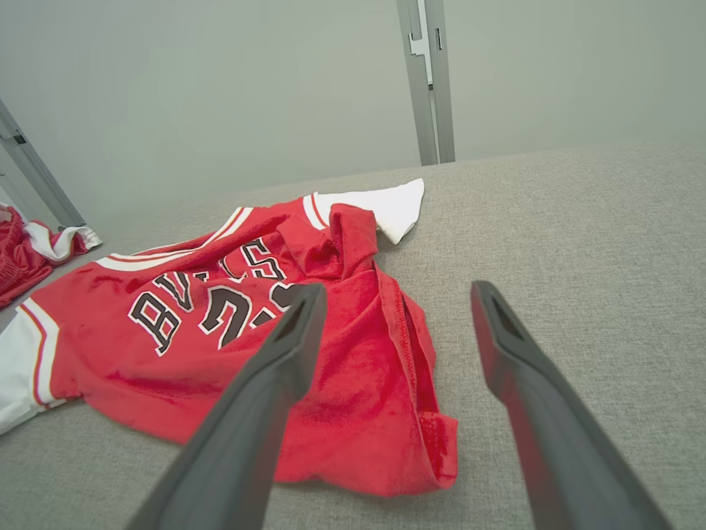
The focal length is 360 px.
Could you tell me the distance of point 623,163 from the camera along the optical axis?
355 millimetres

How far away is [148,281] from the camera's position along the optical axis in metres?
0.326

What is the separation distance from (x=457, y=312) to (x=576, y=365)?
2.98 inches

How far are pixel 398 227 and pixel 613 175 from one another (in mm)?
227

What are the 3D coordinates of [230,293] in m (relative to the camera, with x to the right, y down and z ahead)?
(-0.089, 0.021, 0.274)

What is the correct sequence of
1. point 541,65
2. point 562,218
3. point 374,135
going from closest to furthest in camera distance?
point 562,218
point 541,65
point 374,135

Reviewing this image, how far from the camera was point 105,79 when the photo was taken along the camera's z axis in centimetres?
82.1

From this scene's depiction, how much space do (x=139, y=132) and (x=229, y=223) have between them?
2.168ft

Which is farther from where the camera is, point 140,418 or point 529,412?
point 140,418

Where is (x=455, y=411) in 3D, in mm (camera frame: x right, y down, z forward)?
(55, 78, 189)

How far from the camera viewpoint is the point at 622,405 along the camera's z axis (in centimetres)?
16.9

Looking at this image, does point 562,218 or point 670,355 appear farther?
point 562,218

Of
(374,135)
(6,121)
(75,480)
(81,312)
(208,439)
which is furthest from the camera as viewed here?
(6,121)

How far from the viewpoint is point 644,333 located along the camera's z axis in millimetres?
192

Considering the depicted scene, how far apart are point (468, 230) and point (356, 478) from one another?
0.218 metres

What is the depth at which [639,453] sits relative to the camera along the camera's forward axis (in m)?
0.153

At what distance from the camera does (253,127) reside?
32.04 inches

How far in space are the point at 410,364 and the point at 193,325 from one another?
17.5cm

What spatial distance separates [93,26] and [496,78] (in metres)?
0.826

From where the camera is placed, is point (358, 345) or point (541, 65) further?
point (541, 65)

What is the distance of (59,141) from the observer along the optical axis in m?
0.935

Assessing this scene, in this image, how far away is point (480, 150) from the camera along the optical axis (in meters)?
0.742

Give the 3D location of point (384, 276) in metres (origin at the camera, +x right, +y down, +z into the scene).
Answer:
(0.022, 0.008, 0.243)
